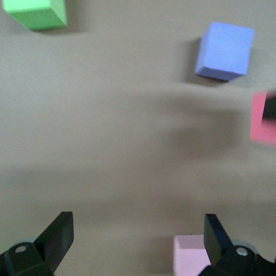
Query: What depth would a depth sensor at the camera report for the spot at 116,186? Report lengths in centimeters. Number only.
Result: 37.7
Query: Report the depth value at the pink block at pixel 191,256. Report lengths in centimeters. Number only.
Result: 32.7
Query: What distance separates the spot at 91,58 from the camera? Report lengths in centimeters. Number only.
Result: 36.1
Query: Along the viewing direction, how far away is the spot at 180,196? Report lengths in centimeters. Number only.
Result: 37.2
